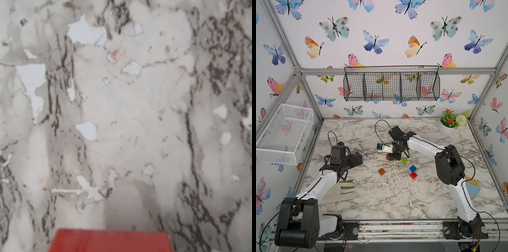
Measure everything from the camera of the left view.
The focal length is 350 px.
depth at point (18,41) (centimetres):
11.6
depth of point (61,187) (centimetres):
12.1
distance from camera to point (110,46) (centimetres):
12.0
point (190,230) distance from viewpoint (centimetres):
12.8
